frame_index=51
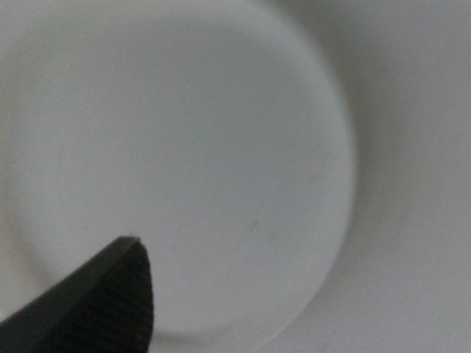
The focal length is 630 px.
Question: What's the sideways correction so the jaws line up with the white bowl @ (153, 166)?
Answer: 8 centimetres left

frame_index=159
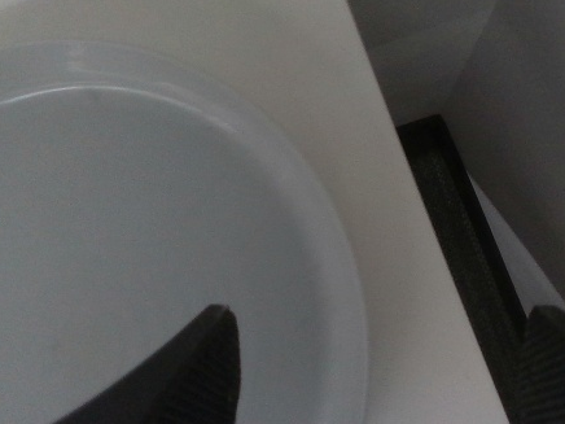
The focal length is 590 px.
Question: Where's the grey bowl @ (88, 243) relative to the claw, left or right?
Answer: left

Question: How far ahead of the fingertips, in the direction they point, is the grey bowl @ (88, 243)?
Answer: ~8 centimetres

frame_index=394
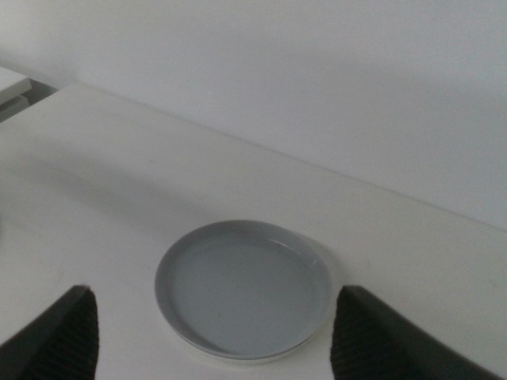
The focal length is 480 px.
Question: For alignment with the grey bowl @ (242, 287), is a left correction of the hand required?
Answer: no

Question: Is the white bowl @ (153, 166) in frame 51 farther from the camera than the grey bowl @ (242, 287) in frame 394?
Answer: no

